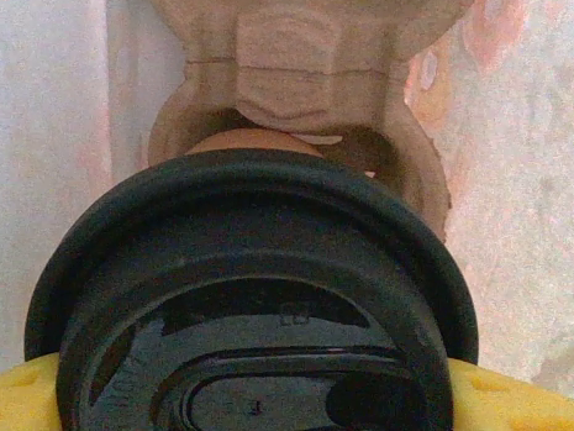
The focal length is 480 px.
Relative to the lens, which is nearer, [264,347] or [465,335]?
[264,347]

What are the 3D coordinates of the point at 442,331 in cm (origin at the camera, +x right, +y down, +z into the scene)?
(2.9, 2.2, 9.3)

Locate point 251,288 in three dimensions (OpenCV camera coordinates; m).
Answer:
(-0.005, 0.011, 0.070)

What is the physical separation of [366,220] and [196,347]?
0.110ft

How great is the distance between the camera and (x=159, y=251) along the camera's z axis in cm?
6.9

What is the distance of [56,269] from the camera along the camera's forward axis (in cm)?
7.9

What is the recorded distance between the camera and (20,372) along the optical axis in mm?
79

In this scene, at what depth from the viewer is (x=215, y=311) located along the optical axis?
7.0 centimetres

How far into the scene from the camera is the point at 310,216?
0.251 feet

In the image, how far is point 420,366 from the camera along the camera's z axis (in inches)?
2.90

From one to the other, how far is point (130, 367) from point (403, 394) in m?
0.042

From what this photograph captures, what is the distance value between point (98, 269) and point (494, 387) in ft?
0.222

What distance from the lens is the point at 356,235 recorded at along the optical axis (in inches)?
3.07

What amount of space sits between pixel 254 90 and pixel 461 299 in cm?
7.1

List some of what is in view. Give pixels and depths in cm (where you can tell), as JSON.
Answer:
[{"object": "pulp carrier", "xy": [309, 61]}, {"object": "takeout coffee", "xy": [253, 332], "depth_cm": 7.1}]

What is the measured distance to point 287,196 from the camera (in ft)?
0.255

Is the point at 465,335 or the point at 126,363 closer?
the point at 126,363
